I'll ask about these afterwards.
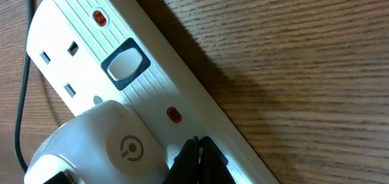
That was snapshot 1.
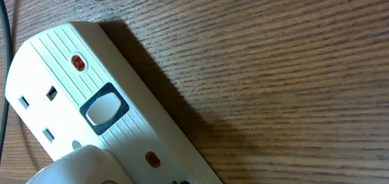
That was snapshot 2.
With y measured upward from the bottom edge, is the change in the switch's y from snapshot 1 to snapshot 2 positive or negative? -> negative
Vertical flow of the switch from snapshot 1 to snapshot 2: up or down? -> down
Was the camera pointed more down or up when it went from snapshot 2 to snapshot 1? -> down
